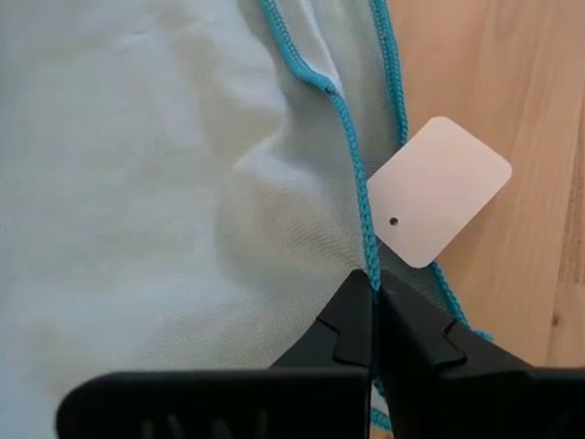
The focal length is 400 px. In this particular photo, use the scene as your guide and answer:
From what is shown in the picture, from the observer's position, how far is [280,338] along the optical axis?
13.9cm

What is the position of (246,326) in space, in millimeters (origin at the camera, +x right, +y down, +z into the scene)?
(-16, 38, 143)

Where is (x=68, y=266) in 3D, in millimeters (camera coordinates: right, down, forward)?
(-84, 18, 159)

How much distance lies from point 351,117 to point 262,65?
43mm

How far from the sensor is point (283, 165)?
151 mm

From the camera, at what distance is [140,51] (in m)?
0.175

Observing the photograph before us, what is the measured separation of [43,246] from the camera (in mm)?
162

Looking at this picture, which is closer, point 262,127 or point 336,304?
point 336,304

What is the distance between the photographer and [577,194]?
0.143 metres

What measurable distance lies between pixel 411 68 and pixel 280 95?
0.057m

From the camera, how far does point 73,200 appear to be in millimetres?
165

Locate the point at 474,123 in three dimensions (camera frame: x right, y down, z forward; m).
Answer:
(0.075, -0.039, 0.155)

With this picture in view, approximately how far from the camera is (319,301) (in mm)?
137

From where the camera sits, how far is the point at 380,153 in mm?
155

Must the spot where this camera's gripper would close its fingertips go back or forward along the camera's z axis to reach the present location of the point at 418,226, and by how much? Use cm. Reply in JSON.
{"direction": "forward", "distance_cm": 3.2}

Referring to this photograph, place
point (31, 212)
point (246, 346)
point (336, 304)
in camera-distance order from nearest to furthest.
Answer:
point (336, 304), point (246, 346), point (31, 212)

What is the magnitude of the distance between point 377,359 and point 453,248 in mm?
74

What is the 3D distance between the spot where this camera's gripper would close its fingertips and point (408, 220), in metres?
0.044

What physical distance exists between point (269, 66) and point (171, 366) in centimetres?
12.2

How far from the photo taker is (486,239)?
144 mm

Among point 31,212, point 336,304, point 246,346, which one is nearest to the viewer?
point 336,304

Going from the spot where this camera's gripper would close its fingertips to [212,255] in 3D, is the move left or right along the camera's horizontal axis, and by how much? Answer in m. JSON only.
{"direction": "left", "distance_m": 0.051}

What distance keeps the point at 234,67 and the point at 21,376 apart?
0.140 m

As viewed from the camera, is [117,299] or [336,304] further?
[117,299]

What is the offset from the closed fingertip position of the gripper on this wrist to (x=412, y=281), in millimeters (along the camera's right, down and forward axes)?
(23, 3, 33)

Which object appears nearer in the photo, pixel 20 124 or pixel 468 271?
pixel 468 271

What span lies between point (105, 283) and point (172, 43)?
10.2cm
